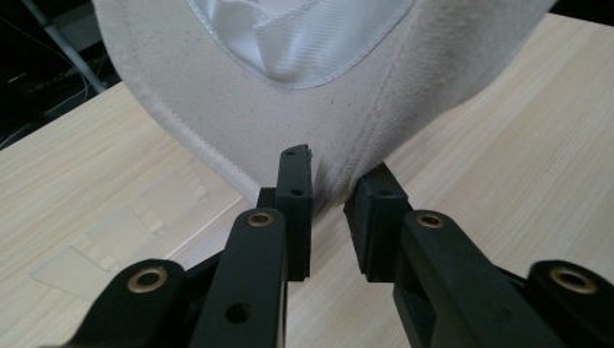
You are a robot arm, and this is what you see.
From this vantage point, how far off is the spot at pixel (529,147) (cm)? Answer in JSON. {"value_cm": 25.5}
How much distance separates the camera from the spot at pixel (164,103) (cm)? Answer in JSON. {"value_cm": 17.0}
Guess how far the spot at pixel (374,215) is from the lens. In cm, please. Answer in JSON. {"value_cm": 8.3}
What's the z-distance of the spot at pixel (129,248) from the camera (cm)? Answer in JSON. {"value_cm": 21.9}
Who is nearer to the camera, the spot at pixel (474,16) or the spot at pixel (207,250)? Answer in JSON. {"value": "spot at pixel (474,16)"}
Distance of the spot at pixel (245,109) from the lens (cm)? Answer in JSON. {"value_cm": 16.6}
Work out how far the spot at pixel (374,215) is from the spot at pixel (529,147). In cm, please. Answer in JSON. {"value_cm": 24.0}
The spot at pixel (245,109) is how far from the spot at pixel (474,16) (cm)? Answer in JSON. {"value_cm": 11.9}
